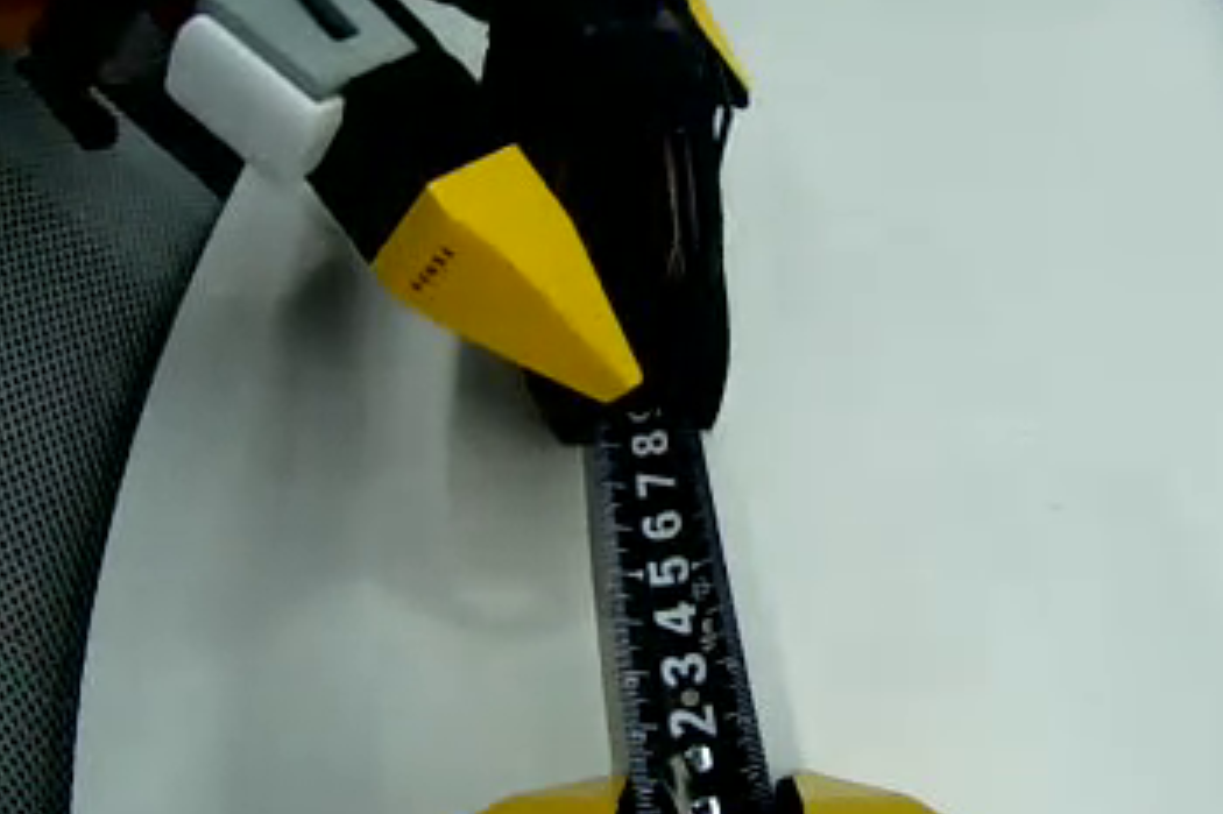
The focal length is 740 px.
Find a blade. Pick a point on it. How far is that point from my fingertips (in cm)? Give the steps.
Where the fingertips would meet: at (707, 770), depth ≈ 12.5 cm
Blade: at (665, 588), depth ≈ 13.3 cm
Ahead = object depth - fingertip depth = 13.3 - 12.5 = 0.8 cm
Right of the fingertips ≈ -0.8 cm
Down from the fingertips ≈ -3.3 cm
Total distance = sqrt(ahead^2 + right^2 + down^2) = sqrt(0.8^2 + (-0.8)^2 + (-3.3)^2) = 3.5 cm
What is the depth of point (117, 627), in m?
0.147
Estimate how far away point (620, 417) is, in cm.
15.5
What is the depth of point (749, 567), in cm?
14.8
